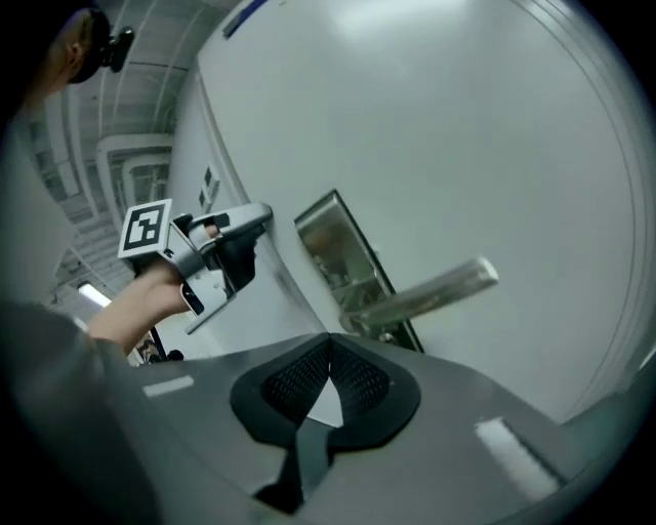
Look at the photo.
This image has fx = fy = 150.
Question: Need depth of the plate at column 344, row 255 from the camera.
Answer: ~6.9 inches

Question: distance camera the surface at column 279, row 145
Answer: ~7.0 inches

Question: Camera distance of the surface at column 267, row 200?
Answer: ~8.5 inches

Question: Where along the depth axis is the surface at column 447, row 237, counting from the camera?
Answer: ~5.2 inches

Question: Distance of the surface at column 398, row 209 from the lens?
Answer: ~5.7 inches

